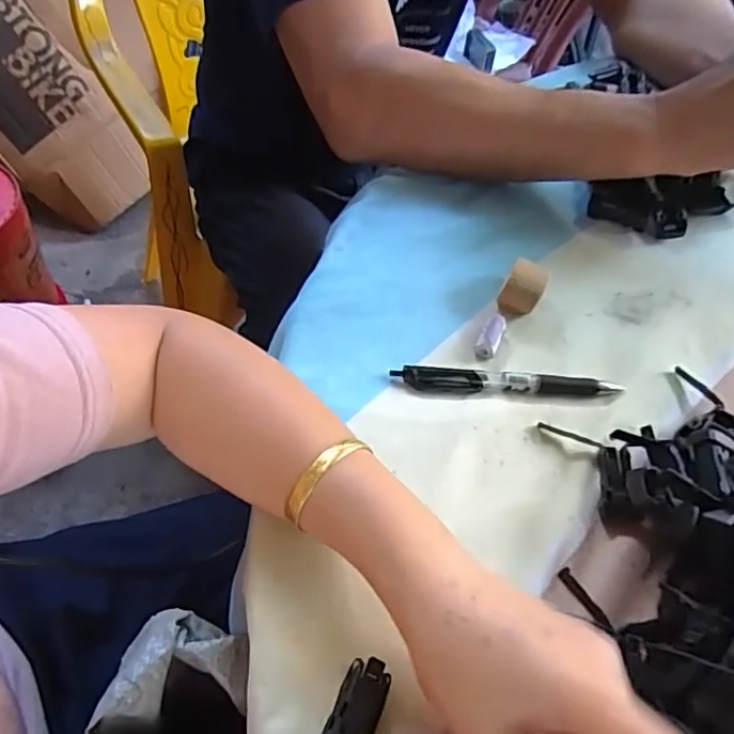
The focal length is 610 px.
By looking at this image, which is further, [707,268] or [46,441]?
[707,268]

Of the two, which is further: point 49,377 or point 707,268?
point 707,268

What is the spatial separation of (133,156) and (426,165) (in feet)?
4.317

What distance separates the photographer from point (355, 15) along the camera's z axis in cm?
50.9

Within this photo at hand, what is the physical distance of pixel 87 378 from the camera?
28.6cm

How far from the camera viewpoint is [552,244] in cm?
49.3

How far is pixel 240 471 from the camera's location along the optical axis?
306mm

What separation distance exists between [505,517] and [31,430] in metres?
0.253

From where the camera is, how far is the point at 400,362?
39.8 centimetres

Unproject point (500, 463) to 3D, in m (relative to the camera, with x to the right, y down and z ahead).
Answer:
(0.077, 0.058, 0.371)

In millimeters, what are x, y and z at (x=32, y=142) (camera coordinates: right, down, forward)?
(-858, -573, 1489)

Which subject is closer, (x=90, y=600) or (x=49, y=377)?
(x=49, y=377)

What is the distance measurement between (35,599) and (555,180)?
0.540 metres

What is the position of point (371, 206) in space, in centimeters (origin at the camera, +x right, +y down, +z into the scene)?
(0.1, -12.9, 50.3)

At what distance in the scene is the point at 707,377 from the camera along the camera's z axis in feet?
1.423

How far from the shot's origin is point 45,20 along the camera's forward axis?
4.862ft

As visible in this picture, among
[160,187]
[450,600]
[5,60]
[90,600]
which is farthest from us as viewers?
[5,60]

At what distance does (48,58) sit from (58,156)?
0.235 meters

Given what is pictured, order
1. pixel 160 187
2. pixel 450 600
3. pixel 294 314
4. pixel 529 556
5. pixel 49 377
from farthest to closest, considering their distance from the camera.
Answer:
pixel 160 187 → pixel 294 314 → pixel 529 556 → pixel 49 377 → pixel 450 600

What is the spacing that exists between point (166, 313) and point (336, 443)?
0.135 m

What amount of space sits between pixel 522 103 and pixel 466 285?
0.139 meters

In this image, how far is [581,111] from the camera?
459 millimetres

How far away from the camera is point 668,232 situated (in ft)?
1.726
